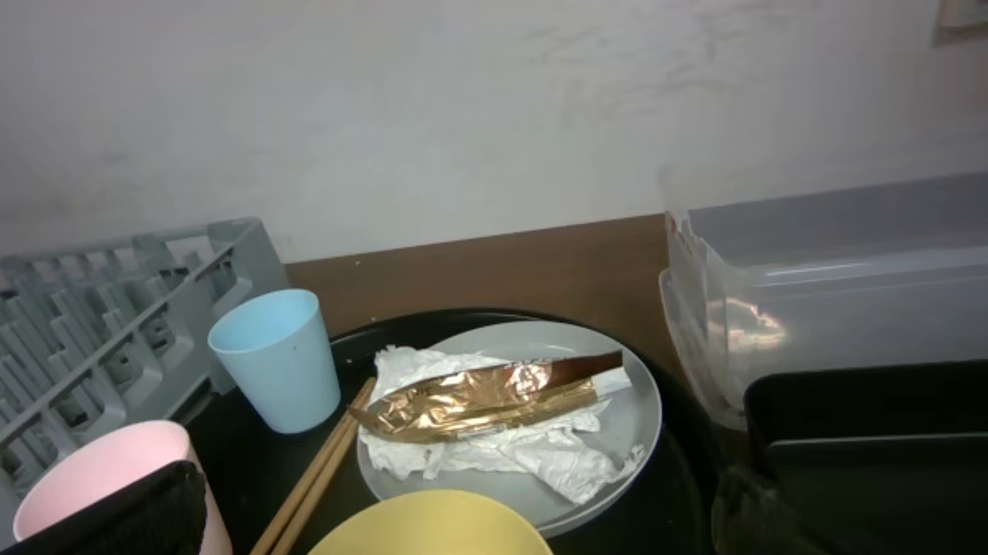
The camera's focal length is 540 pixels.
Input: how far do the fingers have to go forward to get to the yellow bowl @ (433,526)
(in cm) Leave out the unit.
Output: 10.7
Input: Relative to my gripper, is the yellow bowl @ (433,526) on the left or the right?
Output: left
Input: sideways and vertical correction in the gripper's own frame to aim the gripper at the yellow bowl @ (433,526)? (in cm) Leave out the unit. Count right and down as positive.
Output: -1.1, 12.7
